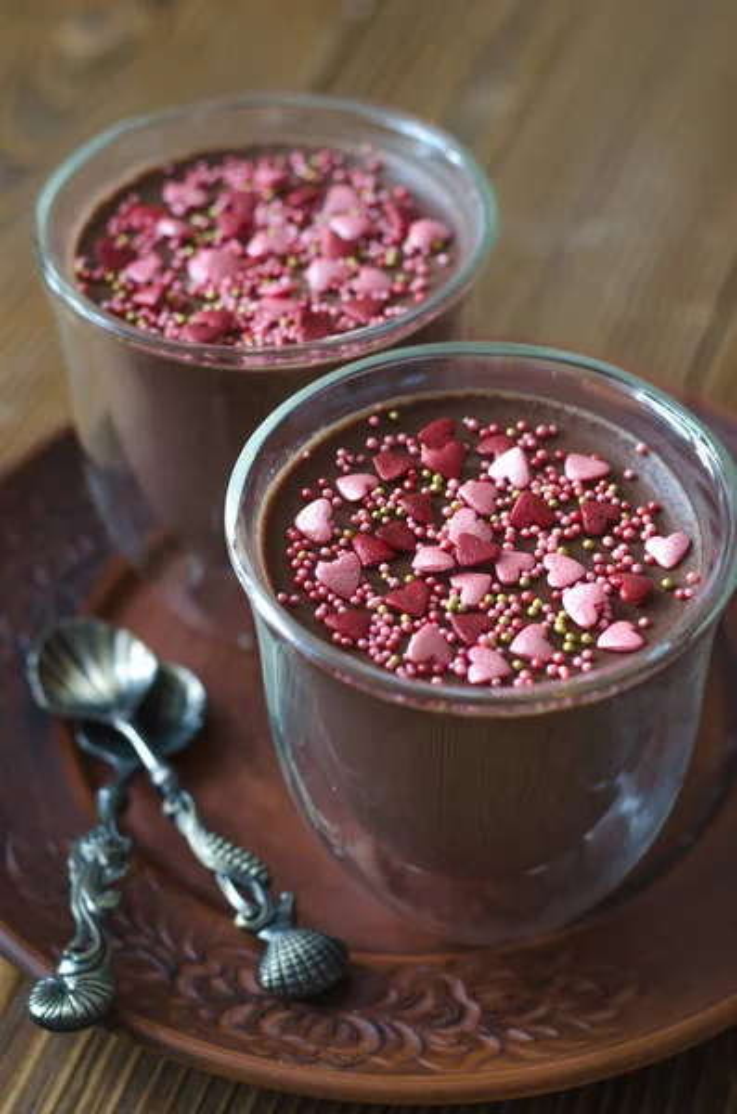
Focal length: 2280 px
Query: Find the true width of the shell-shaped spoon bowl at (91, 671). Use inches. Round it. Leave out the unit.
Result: 1
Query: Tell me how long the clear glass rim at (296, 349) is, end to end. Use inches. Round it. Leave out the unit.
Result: 3
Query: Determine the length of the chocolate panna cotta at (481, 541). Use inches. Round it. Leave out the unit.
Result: 3
